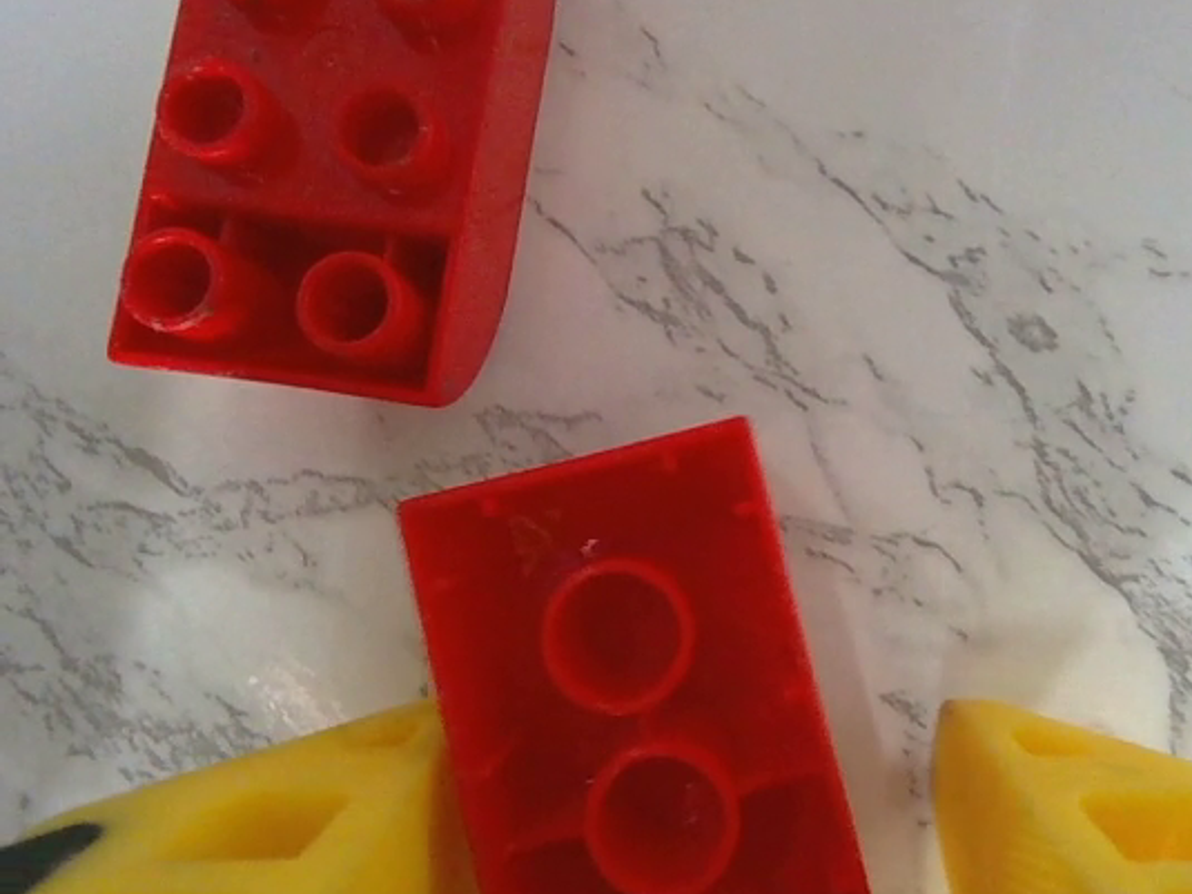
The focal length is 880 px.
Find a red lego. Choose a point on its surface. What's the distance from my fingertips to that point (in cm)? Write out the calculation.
Where the fingertips would meet: at (718, 742), depth ≈ 9.3 cm
Red lego: at (651, 781), depth ≈ 7.2 cm
Ahead = object depth − fingertip depth = 7.2 − 9.3 = -2.1 cm
Right of the fingertips ≈ -0.6 cm
Down from the fingertips ≈ -0.5 cm
Total distance = √(ahead² + right² + down²) = √((-2.1)² + (-0.6)² + (-0.5)²) = 2.2 cm
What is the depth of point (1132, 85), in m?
0.103
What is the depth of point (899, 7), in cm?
10.4
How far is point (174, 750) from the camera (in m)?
0.095
